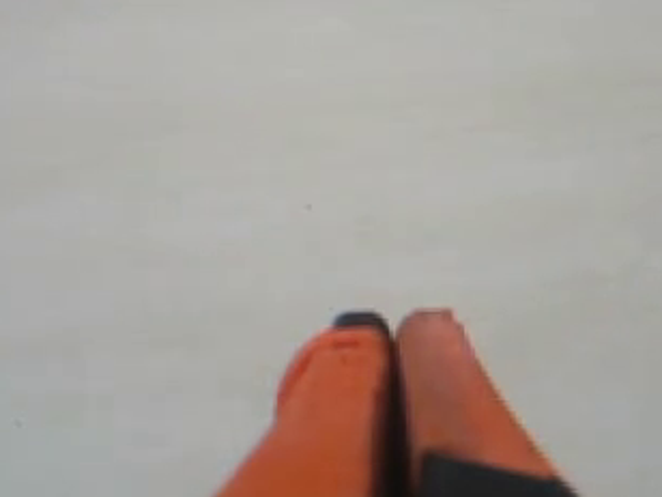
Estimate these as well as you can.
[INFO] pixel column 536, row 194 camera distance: 472mm
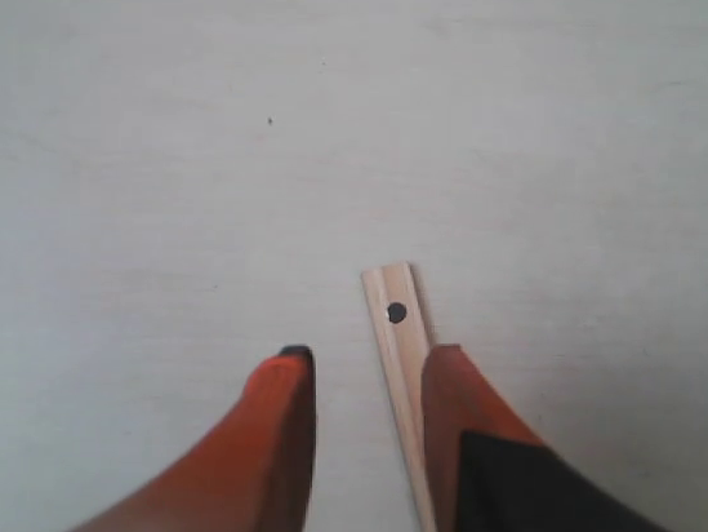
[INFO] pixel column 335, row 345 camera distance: 233mm
